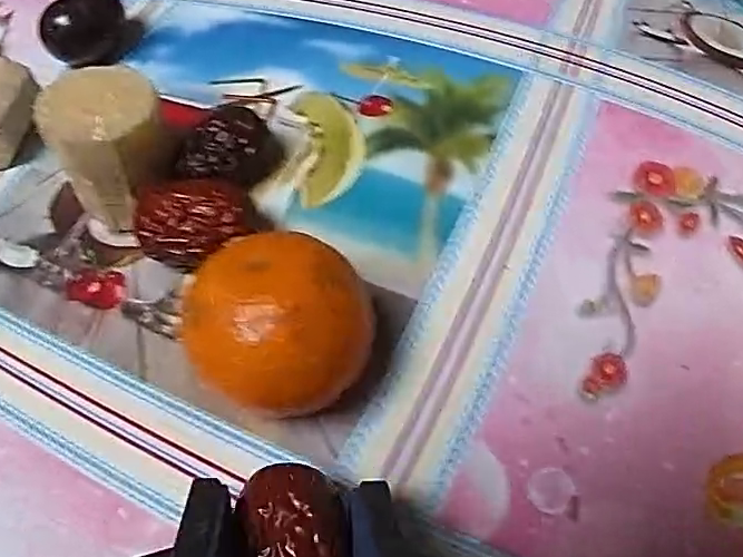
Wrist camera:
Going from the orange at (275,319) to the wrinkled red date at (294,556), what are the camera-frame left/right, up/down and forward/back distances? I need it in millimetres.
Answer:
right 3 millimeters; down 41 millimeters; back 10 millimeters
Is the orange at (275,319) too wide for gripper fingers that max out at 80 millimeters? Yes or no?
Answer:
no
